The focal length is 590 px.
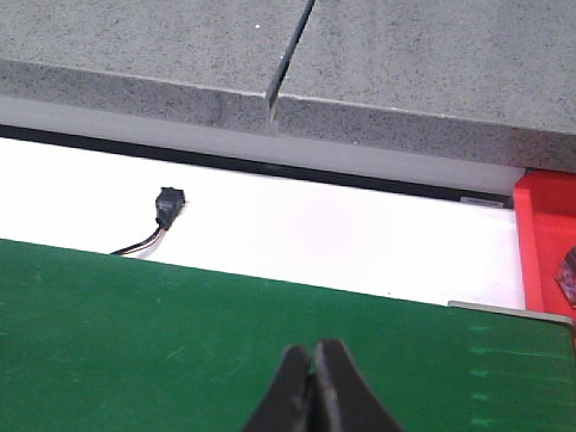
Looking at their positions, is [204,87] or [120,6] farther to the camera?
[120,6]

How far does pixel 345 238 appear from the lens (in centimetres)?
50.1

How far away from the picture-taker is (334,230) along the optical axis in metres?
0.51

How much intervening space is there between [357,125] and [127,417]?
0.29m

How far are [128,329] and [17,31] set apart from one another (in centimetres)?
34.0

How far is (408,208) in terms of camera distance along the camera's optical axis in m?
0.53

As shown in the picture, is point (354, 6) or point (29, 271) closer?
point (29, 271)

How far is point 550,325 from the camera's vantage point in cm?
35.4

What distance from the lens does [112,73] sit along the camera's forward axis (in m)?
0.50

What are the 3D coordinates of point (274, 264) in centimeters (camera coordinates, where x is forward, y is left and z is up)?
(48.0, 1.1, -4.0)

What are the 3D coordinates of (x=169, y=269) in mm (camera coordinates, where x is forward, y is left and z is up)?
(384, 77, -35)

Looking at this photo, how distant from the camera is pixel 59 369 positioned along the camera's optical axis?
0.33 metres

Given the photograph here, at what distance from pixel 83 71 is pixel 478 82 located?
33.4 centimetres

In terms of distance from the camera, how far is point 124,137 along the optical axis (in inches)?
22.56

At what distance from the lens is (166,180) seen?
550 millimetres

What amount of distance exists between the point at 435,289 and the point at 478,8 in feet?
1.01

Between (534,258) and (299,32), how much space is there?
0.30 meters

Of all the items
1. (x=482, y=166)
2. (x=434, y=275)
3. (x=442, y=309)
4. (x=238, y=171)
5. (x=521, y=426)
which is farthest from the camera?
(x=238, y=171)

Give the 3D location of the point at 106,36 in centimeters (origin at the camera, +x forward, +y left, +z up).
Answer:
(54.4, 16.3, 16.2)

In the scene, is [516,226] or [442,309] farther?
[516,226]

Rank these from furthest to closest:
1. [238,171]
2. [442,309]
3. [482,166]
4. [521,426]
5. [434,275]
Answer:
[238,171] > [482,166] > [434,275] > [442,309] > [521,426]

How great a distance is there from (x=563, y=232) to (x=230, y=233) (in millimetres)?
288

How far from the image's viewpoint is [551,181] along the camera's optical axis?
491 mm
